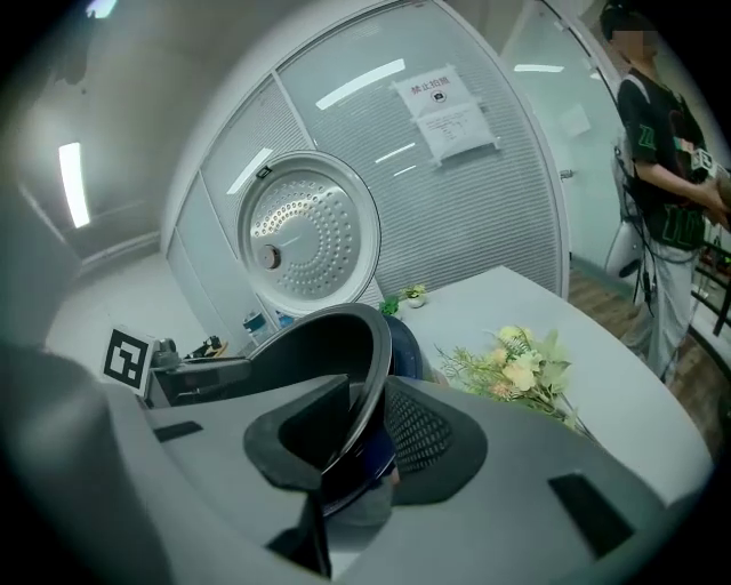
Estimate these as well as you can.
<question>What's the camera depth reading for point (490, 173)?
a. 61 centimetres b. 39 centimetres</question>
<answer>a</answer>
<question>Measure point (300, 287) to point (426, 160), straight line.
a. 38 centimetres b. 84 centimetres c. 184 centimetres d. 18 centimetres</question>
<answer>b</answer>
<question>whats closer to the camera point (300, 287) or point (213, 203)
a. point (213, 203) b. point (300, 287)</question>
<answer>b</answer>
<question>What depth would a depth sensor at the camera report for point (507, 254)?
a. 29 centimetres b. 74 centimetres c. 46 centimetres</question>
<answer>b</answer>
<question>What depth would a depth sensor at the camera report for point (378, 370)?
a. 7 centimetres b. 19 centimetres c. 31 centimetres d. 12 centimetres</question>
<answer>d</answer>
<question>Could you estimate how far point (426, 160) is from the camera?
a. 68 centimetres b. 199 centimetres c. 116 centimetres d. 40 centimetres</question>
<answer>a</answer>
